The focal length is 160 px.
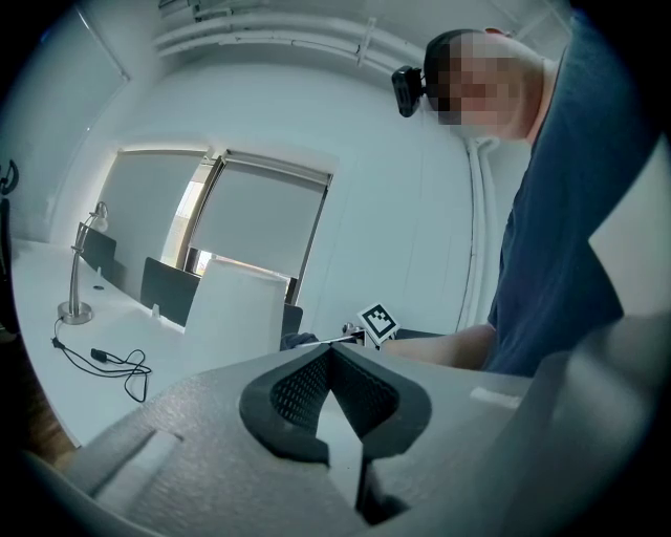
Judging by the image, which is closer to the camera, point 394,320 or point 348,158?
point 394,320

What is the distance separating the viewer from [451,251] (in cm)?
90.3

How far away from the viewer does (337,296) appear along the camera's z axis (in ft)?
2.448

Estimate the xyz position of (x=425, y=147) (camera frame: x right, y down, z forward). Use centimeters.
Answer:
(67.8, -89.1, 92.0)

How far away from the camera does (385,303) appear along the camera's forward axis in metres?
0.791

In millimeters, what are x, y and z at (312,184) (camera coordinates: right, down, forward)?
(-131, -507, 904)

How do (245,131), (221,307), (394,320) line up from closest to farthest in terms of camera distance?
(221,307) < (394,320) < (245,131)

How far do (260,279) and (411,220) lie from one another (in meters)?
0.903

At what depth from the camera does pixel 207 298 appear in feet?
0.542

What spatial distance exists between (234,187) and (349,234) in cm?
78.5

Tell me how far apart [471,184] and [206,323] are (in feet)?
5.777

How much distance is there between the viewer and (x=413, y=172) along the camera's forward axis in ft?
2.868

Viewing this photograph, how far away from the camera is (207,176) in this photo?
84.3 centimetres

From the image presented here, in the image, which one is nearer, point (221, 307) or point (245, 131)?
point (221, 307)

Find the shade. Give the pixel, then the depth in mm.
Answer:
(237,310), 167 mm

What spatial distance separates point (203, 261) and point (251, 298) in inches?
45.93

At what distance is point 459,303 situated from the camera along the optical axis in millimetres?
902

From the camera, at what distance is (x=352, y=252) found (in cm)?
76.9
